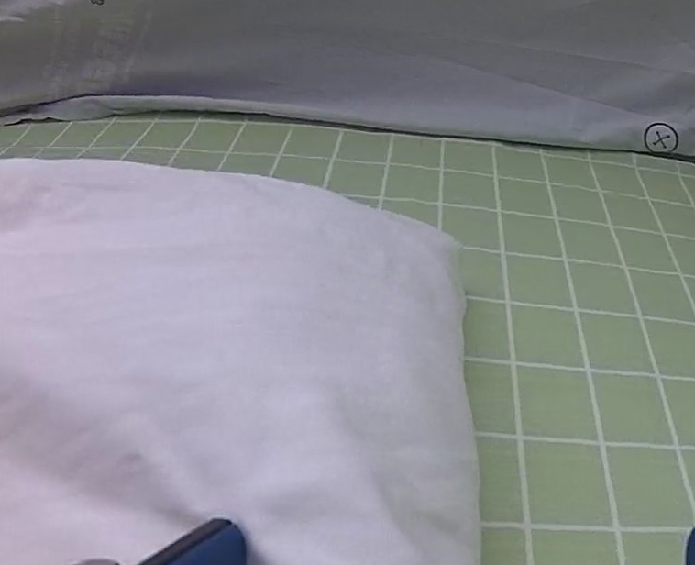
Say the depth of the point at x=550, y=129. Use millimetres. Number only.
510
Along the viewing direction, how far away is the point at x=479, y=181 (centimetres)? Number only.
46.8
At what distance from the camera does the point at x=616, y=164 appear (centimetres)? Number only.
50.2
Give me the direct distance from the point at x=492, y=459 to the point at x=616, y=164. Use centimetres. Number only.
31.6
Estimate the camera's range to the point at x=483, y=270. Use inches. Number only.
15.2
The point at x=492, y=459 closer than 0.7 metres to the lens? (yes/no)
yes
